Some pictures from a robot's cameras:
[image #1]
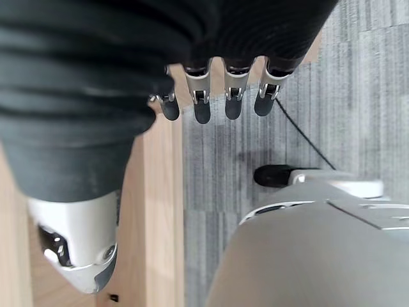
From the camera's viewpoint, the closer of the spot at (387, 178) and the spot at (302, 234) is the spot at (302, 234).
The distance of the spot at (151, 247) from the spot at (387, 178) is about 68.6 cm.
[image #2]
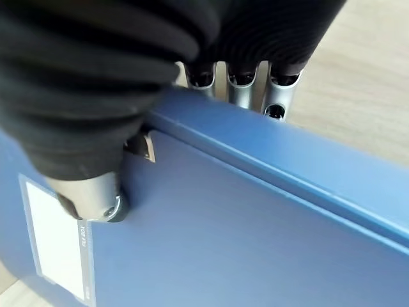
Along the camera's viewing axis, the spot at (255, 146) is 7.0 cm out.
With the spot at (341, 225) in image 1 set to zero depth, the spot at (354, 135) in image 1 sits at 41.6 cm.
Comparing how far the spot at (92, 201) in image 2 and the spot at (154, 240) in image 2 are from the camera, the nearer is the spot at (92, 201) in image 2.
